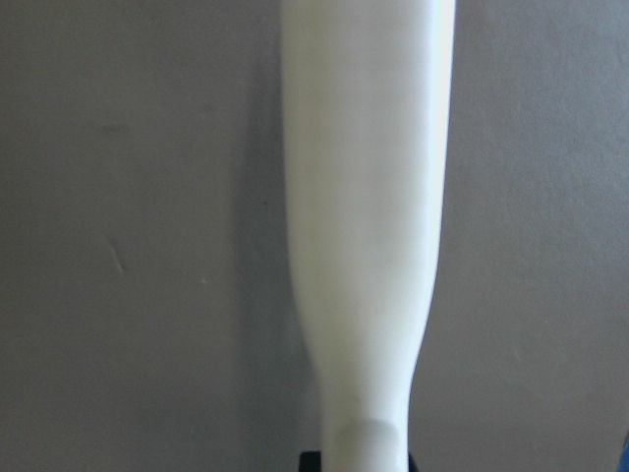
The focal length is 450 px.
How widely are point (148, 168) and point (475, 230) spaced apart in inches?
7.12

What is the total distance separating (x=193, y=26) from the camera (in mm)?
223

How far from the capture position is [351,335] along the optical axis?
13.7cm

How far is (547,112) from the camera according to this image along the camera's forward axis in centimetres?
24.8

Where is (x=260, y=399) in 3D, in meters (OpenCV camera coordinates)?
(-0.032, 0.096, 0.265)

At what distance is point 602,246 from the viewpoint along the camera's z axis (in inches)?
10.51

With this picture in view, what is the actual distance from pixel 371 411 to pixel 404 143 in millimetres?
82

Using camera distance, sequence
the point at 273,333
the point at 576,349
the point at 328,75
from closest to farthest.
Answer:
the point at 328,75
the point at 273,333
the point at 576,349

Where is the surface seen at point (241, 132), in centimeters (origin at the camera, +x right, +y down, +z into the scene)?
(-3.9, -5.3, 23.5)

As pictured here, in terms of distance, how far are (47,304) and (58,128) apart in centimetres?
9.3

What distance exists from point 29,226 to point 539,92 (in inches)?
10.97

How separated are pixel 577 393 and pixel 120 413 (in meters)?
0.277

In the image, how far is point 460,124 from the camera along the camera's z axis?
0.804ft

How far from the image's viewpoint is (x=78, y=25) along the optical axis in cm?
21.8

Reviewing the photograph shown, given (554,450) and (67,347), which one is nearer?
(67,347)

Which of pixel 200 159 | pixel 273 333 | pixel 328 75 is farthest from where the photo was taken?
pixel 273 333

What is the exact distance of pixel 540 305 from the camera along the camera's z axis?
0.888 feet

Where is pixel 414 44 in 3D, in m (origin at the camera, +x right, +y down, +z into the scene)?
(0.029, -0.056, 0.135)

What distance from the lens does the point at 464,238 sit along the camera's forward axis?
0.258 meters

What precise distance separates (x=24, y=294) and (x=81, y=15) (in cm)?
14.6

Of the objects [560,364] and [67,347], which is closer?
[67,347]

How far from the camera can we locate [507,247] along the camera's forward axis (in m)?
0.262
